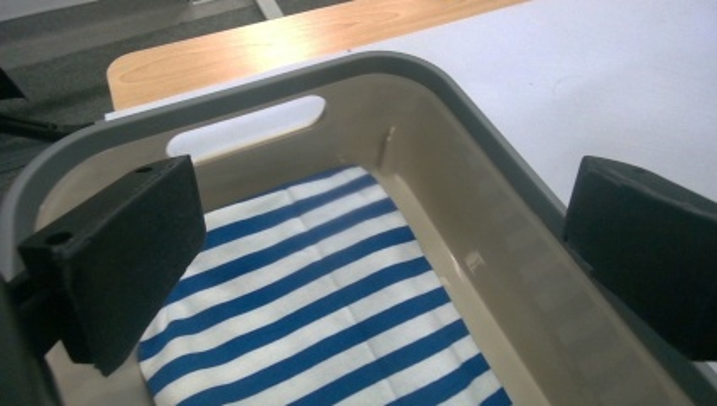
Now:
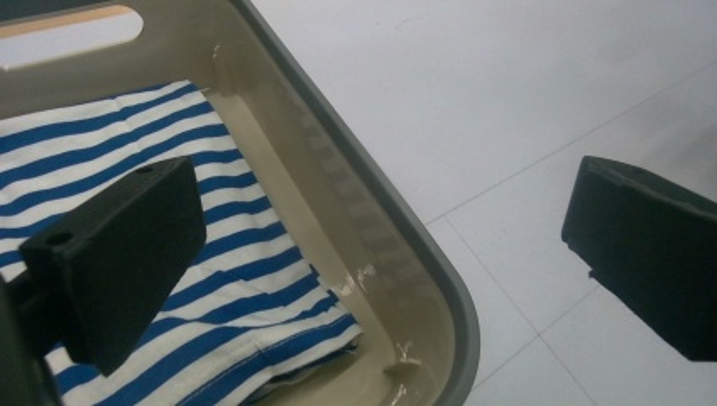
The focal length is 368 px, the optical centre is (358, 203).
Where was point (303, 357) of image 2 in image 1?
out of view
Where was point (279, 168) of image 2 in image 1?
[456, 270]
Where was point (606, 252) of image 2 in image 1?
on the gripper
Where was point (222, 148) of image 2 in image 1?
[409, 256]
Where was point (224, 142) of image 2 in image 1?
[409, 249]
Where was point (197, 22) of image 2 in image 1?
[379, 106]
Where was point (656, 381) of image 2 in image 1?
out of view
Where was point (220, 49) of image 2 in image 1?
[394, 132]
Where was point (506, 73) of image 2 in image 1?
[690, 147]
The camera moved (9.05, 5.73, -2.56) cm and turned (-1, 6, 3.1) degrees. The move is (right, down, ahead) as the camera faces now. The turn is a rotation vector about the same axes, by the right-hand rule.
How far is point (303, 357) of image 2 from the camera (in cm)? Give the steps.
Same point in image 1: out of view, so can't triangulate
Depth ≈ 16.1 cm
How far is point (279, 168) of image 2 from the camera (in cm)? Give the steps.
Same point in image 1: (456, 270)
Lens distortion: small
With the camera's turn undone = (456, 270) rotated by (1, -6, -3.1) degrees = (419, 258)
Shift in x = 419 - 279 = 140 px
Pixels from centre = 419 - 358 = 61 px
Depth = (focal length × move right - pixels from centre × move ahead) / shift = (368 × 9.05 - 61 × (-2.56)) / 140 = (3330.4 - (-156.16)) / 140 = 3486.56 / 140 = 24.9 cm
